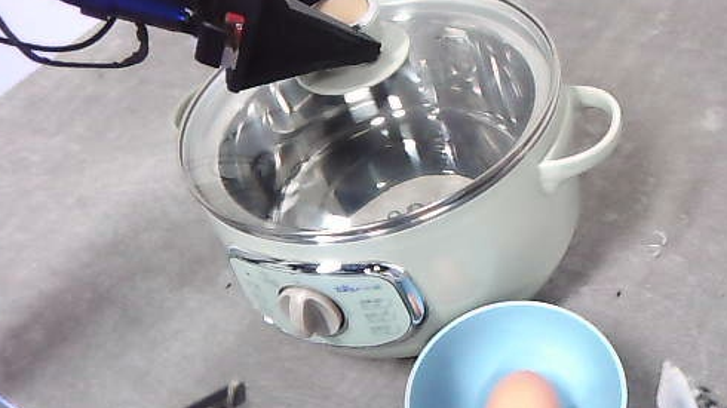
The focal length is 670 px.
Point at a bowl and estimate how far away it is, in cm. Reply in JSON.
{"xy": [502, 339], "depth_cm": 40.8}
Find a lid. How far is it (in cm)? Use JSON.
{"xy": [313, 158], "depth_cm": 50.7}
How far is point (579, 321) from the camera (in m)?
0.381
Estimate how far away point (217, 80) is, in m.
0.450
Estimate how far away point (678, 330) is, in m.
0.431
